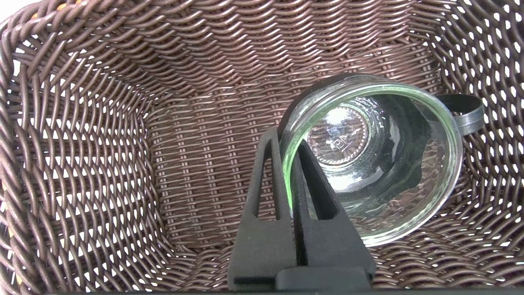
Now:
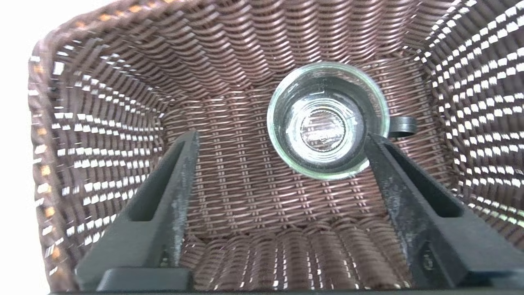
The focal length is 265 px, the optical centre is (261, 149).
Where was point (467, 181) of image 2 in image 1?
[485, 181]
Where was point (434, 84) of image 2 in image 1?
[446, 72]
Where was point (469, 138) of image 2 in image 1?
[487, 133]
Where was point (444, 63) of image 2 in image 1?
[457, 48]
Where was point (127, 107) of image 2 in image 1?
[104, 109]
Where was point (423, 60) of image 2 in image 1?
[432, 45]
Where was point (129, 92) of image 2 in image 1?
[105, 92]
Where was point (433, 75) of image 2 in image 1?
[444, 62]
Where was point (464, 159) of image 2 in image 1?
[480, 157]
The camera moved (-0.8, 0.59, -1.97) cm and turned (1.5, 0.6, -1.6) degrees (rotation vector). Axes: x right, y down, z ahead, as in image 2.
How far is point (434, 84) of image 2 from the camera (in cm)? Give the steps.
Same point in image 1: (446, 72)
Lens distortion: small
Corrected for the turn = (446, 72) rotated by (-1.5, -0.6, 1.6) degrees = (443, 85)
Parallax in x = 443 - 434 = 9 px, too small to triangulate
Estimated depth: about 20.9 cm
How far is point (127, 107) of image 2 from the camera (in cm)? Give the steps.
Same point in image 1: (104, 109)
Lens distortion: small
Corrected for the turn = (104, 109) rotated by (-1.5, -0.6, 1.6) degrees = (102, 111)
Parallax in x = 102 - 127 = -25 px
Pixels from centre = 102 - 261 = -159 px
Depth = (focal length * move right - pixels from centre * move ahead) / parallax = (265 * (-0.8) - (-159) * (-1.97)) / (-25) = (-212 - 313.23) / (-25) = -525.23 / (-25) = 21.0 cm
